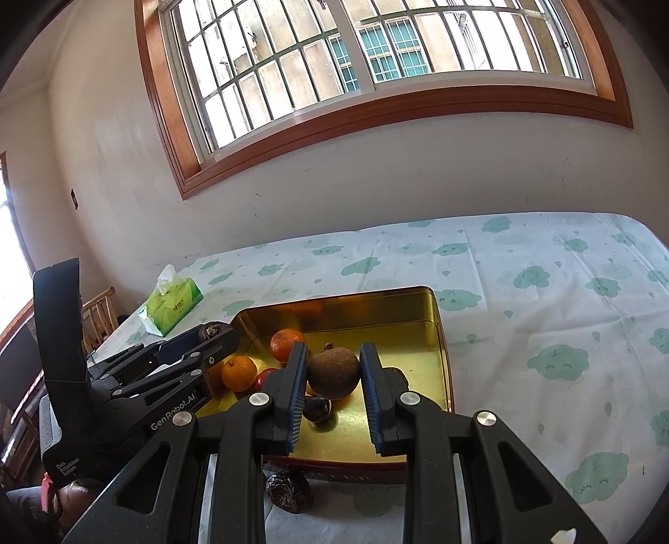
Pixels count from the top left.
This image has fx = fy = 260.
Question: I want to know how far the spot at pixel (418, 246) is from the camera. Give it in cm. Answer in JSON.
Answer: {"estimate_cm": 43}

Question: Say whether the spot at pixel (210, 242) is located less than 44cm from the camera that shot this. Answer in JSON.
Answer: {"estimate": false}

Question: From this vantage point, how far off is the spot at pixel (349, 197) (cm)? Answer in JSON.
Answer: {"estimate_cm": 66}

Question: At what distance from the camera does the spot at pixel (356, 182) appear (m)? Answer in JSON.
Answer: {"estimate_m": 0.63}

